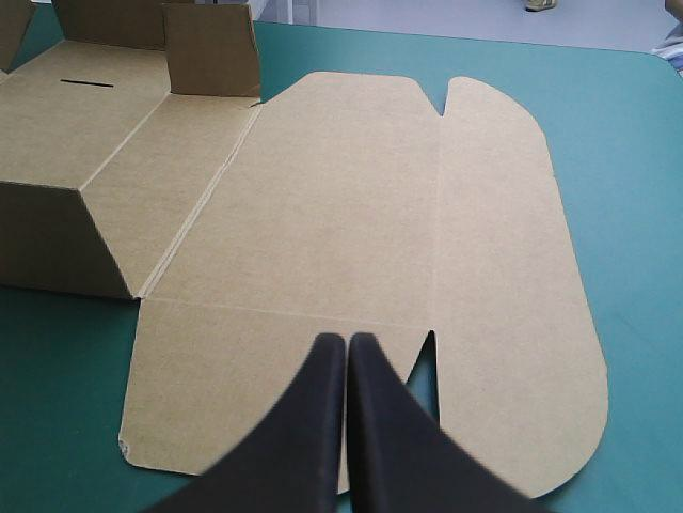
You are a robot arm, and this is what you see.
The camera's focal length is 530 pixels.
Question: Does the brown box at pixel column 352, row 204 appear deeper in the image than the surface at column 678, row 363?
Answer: yes

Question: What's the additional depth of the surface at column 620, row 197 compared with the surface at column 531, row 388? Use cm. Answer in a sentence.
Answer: My estimate is 13.8cm.

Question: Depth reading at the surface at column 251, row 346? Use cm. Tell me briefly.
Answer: 30.9cm or so.

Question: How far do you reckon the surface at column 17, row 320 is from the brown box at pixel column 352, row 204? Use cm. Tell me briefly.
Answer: Roughly 23.8cm.

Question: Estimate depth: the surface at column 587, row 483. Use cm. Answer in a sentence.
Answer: The depth is 25.8cm.

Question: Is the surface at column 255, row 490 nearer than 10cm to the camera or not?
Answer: yes

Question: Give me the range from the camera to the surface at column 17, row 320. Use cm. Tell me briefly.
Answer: 31.8cm, roughly.

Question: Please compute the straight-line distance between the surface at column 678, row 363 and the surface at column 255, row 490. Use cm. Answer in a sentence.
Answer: The distance is about 32.9cm.

